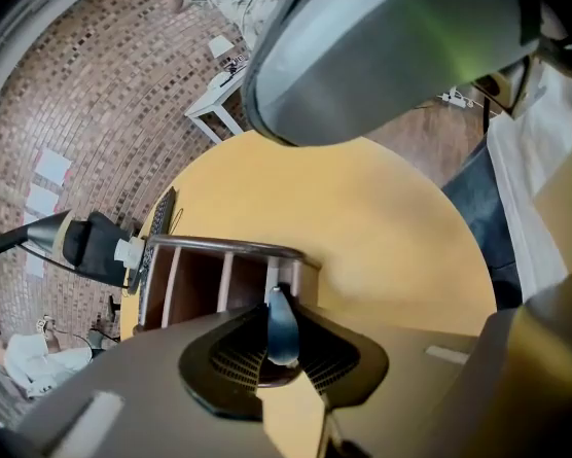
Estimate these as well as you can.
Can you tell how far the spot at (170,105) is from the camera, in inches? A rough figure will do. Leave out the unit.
38
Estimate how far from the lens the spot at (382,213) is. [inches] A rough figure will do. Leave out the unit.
7
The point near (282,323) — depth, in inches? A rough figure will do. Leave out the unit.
3
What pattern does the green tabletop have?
The tabletop is not green; it is a plain yellow-tan colour.
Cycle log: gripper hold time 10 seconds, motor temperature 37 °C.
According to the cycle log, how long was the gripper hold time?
The gripper hold time was 10 seconds.
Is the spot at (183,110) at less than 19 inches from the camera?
no
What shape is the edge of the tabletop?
The edge of the tabletop looks curved and rounded.
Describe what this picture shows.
A wide-angle view from a gripper shows a blue-grey object held over a brown compartmented holder on a yellow-tan table, with another robotic device at the left and a brick-patterned surface behind.
